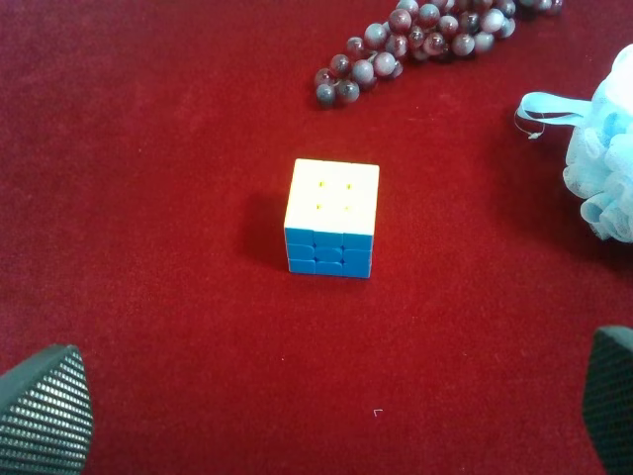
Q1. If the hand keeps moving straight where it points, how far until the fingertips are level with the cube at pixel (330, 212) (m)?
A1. about 0.251 m

